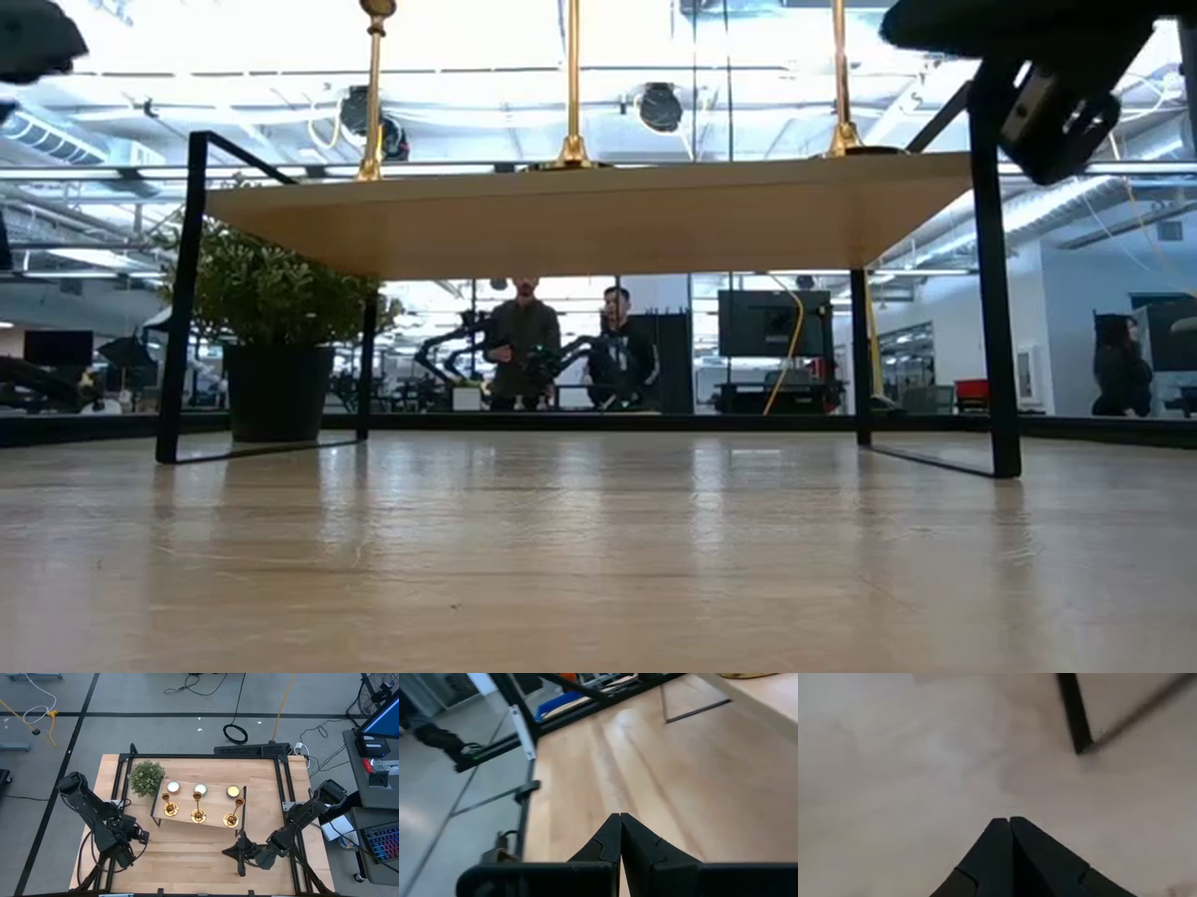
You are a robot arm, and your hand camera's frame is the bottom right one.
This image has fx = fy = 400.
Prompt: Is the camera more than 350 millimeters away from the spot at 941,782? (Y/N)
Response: N

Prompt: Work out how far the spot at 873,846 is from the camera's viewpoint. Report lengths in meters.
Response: roughly 0.209 meters

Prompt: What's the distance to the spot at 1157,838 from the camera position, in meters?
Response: roughly 0.225 meters

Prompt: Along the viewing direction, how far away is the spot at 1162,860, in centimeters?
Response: roughly 22.3 centimeters

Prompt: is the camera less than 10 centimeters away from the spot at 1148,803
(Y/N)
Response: N

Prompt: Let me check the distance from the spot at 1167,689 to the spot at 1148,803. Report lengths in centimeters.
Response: roughly 7.0 centimeters

